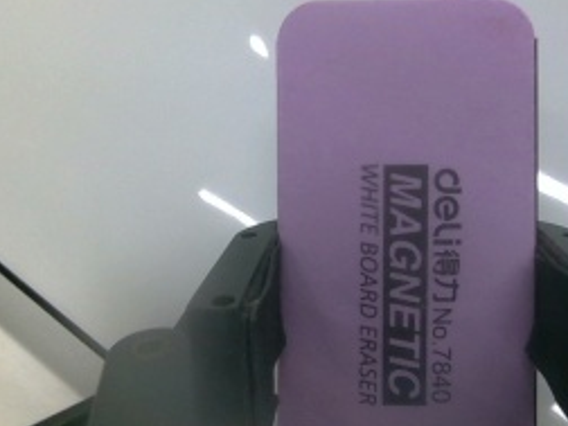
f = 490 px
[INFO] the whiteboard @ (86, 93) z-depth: 7.4 inches.
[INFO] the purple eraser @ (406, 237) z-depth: 3.2 inches.
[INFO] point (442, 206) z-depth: 3.2 inches.
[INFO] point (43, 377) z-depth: 7.5 inches.
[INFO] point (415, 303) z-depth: 3.2 inches.
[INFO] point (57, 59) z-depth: 7.7 inches.
